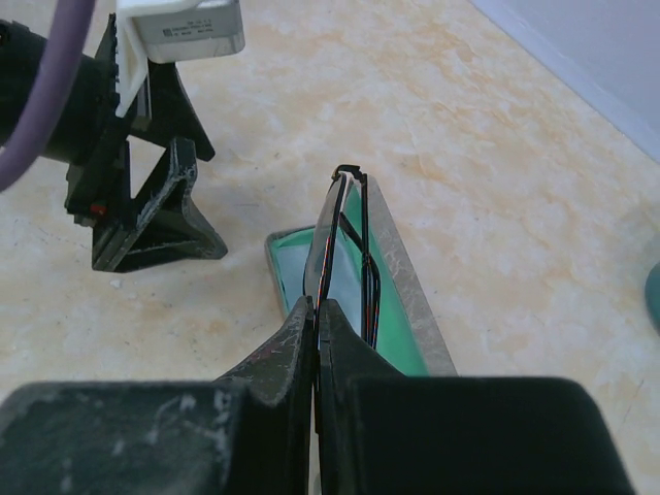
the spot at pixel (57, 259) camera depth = 30.6 cm
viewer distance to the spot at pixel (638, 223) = 40.9 cm
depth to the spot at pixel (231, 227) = 33.9 cm
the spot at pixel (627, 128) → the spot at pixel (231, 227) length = 46.6 cm
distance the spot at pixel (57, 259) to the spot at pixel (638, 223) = 53.7 cm
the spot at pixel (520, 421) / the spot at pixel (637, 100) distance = 57.7 cm
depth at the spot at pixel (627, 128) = 46.7 cm
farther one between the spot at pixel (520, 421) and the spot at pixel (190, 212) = The spot at pixel (190, 212)
